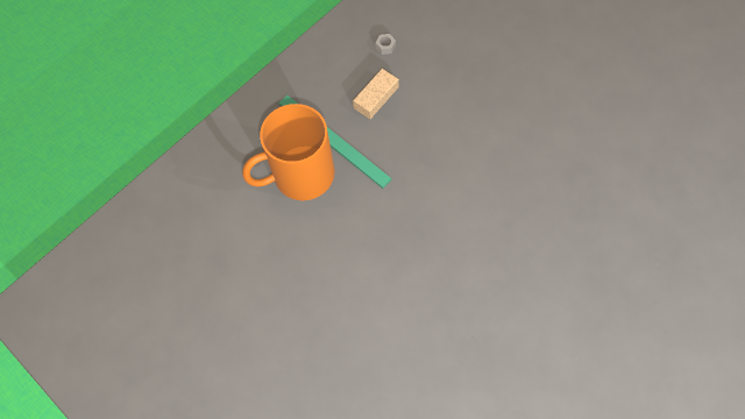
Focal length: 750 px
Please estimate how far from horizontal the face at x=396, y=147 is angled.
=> 0 degrees
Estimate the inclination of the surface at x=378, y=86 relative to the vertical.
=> 90 degrees
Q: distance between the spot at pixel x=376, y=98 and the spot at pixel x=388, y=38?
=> 110 mm
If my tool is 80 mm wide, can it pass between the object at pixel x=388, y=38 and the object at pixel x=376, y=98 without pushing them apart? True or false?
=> false
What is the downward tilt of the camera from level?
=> 67 degrees
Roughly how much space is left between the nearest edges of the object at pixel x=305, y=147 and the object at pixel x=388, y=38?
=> 176 mm
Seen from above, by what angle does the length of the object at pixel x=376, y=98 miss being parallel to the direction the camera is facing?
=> 43 degrees
